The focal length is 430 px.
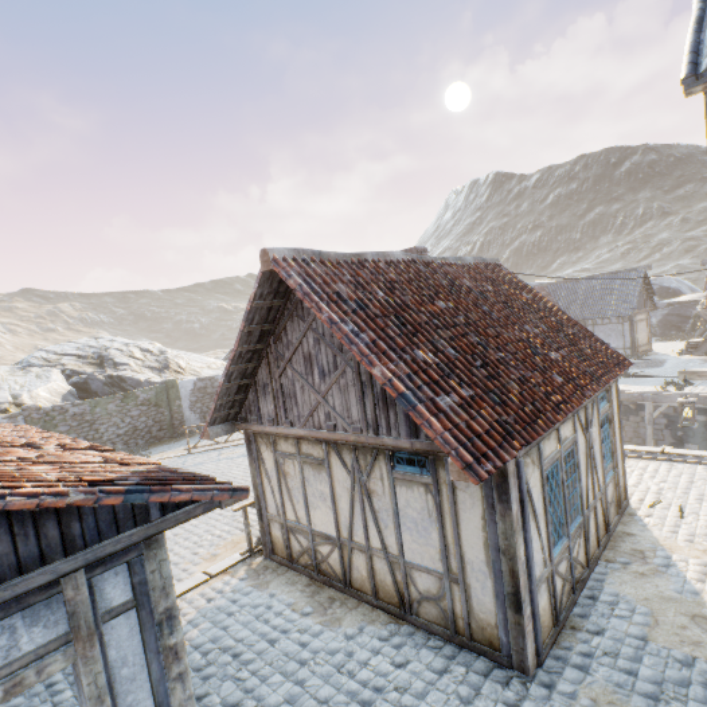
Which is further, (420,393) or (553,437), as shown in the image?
(553,437)

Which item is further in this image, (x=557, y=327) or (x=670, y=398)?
(x=670, y=398)

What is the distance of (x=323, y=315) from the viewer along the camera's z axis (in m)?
5.74

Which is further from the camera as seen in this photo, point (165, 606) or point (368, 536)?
point (368, 536)

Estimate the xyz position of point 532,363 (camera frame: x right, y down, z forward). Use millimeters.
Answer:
(3152, 173, 7496)

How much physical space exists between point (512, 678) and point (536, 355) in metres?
4.97

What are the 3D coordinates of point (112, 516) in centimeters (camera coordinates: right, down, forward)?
(-224, 152, 400)

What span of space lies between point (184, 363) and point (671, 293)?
162ft

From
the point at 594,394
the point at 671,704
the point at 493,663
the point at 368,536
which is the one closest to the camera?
the point at 671,704

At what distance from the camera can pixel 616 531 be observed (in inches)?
333

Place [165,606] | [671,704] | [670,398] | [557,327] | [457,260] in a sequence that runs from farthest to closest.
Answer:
1. [670,398]
2. [457,260]
3. [557,327]
4. [671,704]
5. [165,606]

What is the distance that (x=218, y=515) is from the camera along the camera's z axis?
39.7ft

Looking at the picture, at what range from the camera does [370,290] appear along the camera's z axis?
22.6 feet

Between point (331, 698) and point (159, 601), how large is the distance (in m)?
2.89

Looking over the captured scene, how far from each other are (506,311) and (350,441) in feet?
15.2

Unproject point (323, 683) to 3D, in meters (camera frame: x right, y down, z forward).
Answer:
(-0.41, 4.52, 5.79)

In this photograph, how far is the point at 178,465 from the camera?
18.0 meters

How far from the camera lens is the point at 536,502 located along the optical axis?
5.79 meters

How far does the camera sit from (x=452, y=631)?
242 inches

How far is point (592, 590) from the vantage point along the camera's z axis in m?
6.86

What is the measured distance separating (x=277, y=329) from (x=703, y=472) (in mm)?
10982

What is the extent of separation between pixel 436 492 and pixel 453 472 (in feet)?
4.68

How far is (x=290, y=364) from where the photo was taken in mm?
7416
